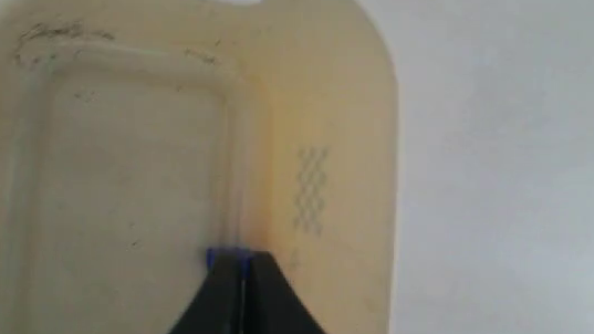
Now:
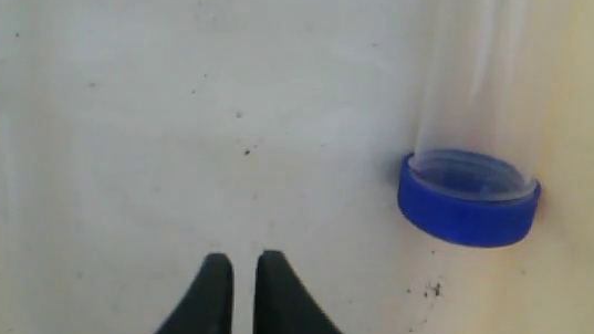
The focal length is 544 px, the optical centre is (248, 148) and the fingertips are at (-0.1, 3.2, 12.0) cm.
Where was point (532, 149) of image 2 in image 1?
[257, 237]
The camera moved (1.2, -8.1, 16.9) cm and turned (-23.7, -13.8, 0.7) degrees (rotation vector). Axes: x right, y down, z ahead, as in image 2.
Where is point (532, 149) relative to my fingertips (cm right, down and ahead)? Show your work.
Match in image 1: (257, 237)
Lens distortion: small
Corrected for the turn = (257, 237) rotated by (23.7, 13.8, -0.7) degrees = (394, 5)
Shift in y = 5 − 149 = -144 px
Pixels from centre = 5 − 148 = -143 px
Depth = (focal length × move down − pixels from centre × move ahead) / shift = (544 × (-8.1) − (-143) × 16.9) / (-144) = (-4406.4 − (-2416.7)) / (-144) = -1989.7 / (-144) = 13.8 cm
Right of the camera = (x − centre x) × depth / focal length = (532 − 248) × 13.8 / 544 = 7.2 cm
Down from the camera = (y − centre y) × depth / focal length = (149 − 148) × 13.8 / 544 = 0.0 cm
From the fingertips = (right, down, depth) − fingertips = (7.2, 0.0, 13.8) − (-0.1, 3.2, 12.0) = (7.3, -3.2, 1.8) cm
Between the fingers? no
